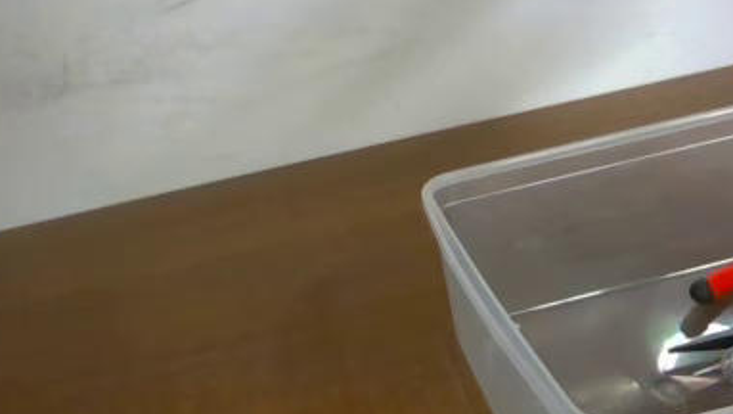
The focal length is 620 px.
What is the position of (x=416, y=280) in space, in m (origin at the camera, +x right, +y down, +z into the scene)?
(0.034, 0.051, 0.424)

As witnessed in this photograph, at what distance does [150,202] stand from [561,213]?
41.0 centimetres

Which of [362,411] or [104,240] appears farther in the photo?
[104,240]

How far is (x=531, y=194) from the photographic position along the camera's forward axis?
338 mm

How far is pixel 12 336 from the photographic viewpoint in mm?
435

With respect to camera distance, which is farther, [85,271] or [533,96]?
[533,96]

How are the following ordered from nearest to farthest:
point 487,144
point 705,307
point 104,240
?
point 705,307 → point 104,240 → point 487,144

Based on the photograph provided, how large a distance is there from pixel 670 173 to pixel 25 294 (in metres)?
0.470

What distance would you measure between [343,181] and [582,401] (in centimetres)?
32.0

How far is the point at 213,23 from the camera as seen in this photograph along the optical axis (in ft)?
1.842

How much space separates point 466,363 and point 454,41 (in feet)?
1.195

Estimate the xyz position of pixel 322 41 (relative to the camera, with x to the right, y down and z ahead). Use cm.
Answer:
(-4.1, -15.3, 58.7)

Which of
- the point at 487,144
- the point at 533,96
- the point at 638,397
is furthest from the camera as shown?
the point at 533,96

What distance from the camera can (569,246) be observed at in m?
0.358

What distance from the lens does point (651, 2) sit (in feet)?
2.099

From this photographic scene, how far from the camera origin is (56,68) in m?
0.548

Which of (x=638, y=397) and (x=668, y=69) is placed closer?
(x=638, y=397)

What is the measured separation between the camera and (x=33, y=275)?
511 millimetres

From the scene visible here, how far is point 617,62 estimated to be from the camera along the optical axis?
0.658 meters

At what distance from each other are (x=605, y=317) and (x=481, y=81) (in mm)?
333

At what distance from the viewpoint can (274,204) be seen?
559 mm

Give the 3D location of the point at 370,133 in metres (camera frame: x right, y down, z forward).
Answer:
(0.003, -0.073, 0.634)

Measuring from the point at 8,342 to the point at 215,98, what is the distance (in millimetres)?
279
